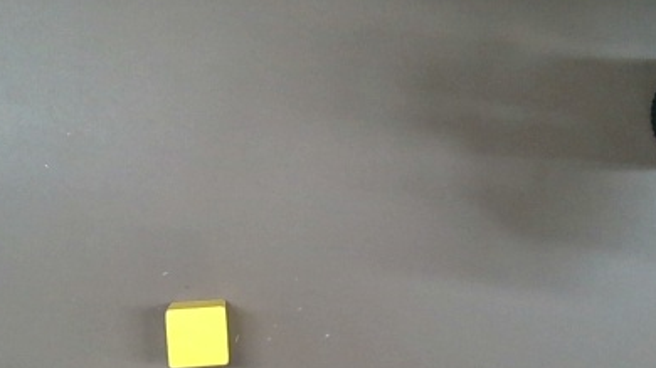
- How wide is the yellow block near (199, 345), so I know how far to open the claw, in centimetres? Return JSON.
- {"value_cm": 5.1}
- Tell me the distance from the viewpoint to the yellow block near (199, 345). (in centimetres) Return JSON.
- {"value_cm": 53.8}
